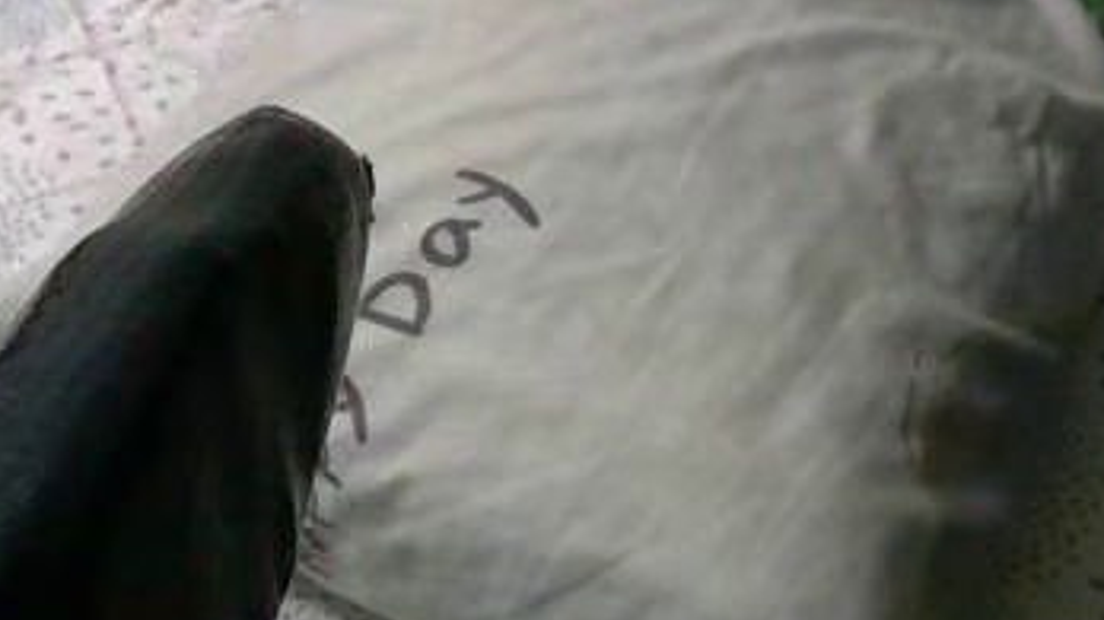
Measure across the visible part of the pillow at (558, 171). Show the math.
Real span ≈ 30.5 cm
Edges: (246, 52), (1049, 358)
Apparent span = sqrt((1049 - 246)^2 + (358 - 52)^2) = 859 px
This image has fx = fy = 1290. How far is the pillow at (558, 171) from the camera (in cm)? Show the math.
Distance = focal length * real span / apparent span = 1290 * 30.5 / 859 = 45.8 cm
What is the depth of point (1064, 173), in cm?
44.9
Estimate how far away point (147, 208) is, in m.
0.081
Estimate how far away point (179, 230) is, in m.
0.076
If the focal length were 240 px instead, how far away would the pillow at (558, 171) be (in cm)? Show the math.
Distance = focal length * real span / apparent span = 240 * 30.5 / 859 = 8.5 cm
